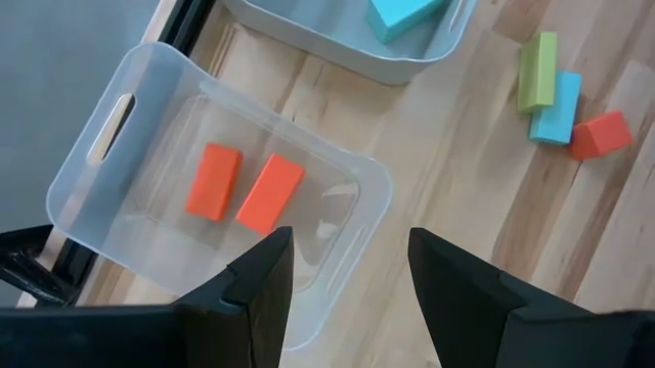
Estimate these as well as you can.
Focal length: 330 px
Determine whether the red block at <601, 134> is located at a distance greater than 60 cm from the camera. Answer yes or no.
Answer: no
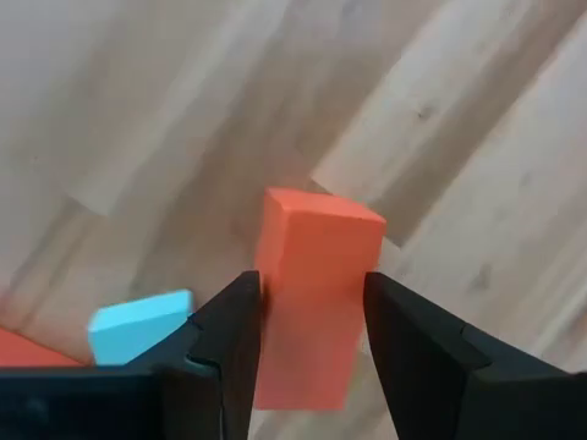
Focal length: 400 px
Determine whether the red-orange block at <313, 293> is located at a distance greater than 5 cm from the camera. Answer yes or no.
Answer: yes
